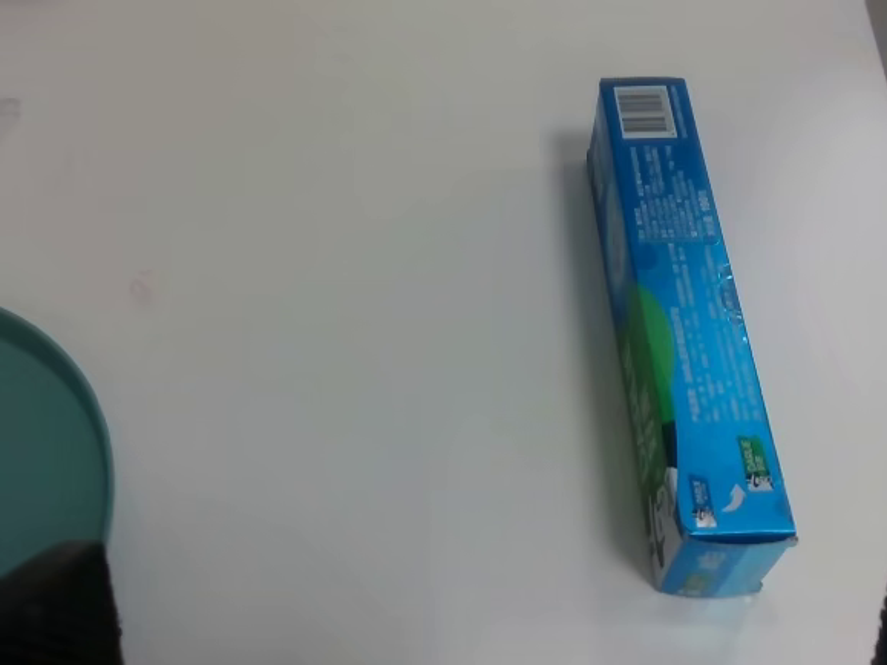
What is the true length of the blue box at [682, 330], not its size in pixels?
9.6 inches.
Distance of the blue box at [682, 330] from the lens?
14.8 inches.
